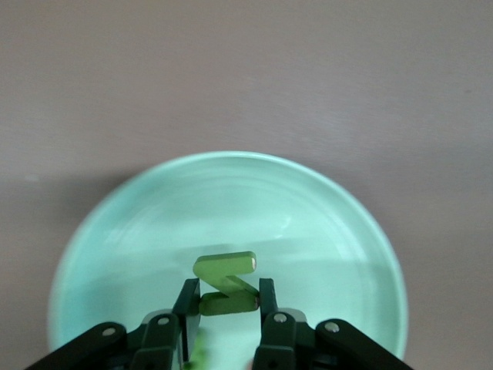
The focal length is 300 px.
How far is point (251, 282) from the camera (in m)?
0.182
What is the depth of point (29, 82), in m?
0.175
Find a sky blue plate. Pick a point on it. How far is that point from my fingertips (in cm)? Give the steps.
Where the fingertips would meet: pixel (228, 294), depth: about 16.4 cm
Sky blue plate: pixel (196, 206), depth: about 17.7 cm
Ahead = object depth - fingertip depth = 17.7 - 16.4 = 1.3 cm
Right of the fingertips: about -2.0 cm
Down from the fingertips: about -4.8 cm
Distance = sqrt(ahead^2 + right^2 + down^2) = sqrt(1.3^2 + (-2.0)^2 + (-4.8)^2) = 5.4 cm
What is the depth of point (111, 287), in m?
0.178
